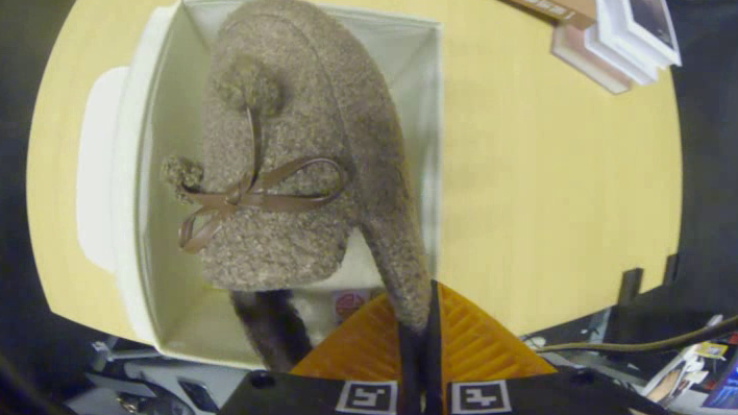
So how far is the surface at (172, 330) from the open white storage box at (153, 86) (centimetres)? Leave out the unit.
19.9
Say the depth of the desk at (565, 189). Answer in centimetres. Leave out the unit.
42.6
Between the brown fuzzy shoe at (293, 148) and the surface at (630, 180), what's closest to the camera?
brown fuzzy shoe at (293, 148)
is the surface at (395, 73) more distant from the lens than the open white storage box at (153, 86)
Yep
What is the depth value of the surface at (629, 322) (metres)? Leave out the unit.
1.181
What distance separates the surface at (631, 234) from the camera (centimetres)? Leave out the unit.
46.6
